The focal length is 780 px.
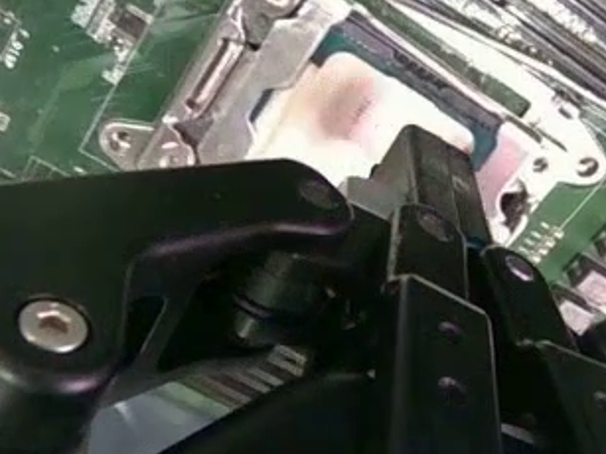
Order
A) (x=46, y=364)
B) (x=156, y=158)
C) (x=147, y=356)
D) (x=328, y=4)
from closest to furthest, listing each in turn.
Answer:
1. (x=46, y=364)
2. (x=147, y=356)
3. (x=328, y=4)
4. (x=156, y=158)

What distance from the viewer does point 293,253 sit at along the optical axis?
0.107m

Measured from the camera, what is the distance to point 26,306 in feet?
0.238

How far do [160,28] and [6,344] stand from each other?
0.119 meters

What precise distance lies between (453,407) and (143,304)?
1.57 inches

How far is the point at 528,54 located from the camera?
169 mm

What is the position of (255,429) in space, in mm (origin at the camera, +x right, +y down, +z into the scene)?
(-4, 20, 77)

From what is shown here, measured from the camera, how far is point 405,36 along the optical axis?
0.169 meters

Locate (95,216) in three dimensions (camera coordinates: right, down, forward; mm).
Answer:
(-22, -1, 87)

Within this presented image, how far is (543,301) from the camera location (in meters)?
0.119

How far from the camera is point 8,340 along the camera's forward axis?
2.69 inches

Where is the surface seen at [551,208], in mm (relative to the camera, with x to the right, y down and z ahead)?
(62, -5, 189)

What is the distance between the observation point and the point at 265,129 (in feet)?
0.576

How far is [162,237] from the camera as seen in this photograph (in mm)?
90

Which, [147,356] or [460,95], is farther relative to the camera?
[460,95]

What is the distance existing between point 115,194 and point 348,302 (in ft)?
0.126

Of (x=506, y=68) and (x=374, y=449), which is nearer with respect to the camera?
(x=374, y=449)

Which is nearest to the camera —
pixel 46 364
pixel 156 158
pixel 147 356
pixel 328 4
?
pixel 46 364

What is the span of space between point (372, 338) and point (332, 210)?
0.025 metres

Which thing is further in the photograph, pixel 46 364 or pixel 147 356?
pixel 147 356

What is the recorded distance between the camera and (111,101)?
0.600 ft

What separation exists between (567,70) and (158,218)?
0.374 ft

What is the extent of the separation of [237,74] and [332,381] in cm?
10.0
